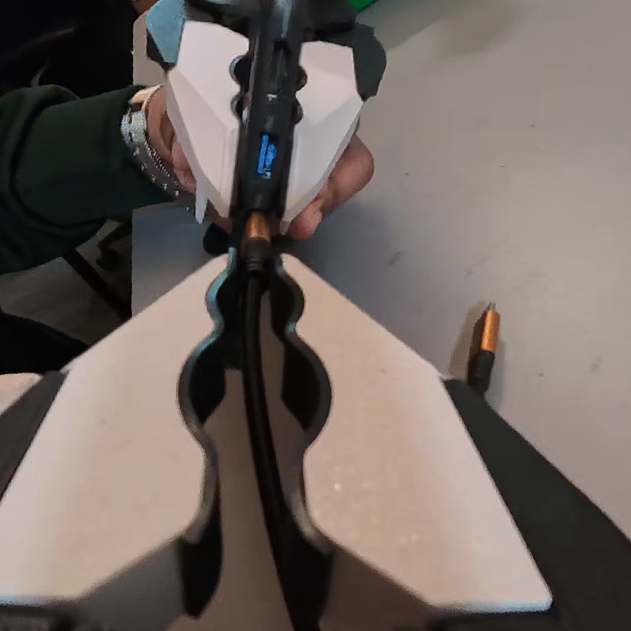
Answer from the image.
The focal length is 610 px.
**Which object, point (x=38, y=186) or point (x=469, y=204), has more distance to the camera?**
Point (x=38, y=186) is the farther one.

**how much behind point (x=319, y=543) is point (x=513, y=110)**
By about 24.2 cm.

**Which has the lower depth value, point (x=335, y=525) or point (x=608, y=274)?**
The nearer one is point (x=335, y=525).

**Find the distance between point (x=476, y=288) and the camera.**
It's about 24.8 cm away.

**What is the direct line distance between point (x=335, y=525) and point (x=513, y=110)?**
Close to 28.8 cm.

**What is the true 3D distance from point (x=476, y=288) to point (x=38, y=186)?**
That's roughly 24.7 cm.

